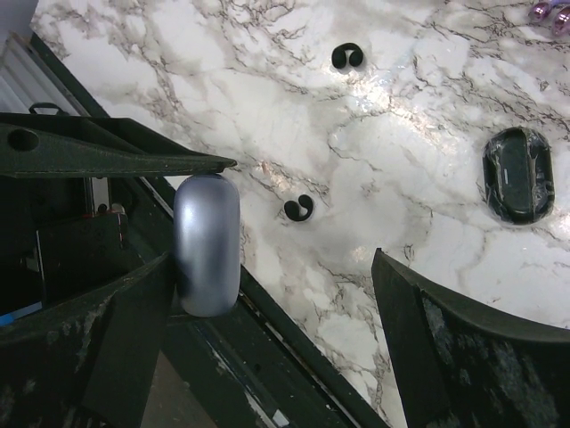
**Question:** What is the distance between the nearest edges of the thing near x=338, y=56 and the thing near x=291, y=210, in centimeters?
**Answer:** 11.3 cm

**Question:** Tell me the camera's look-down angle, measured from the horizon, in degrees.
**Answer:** 63°

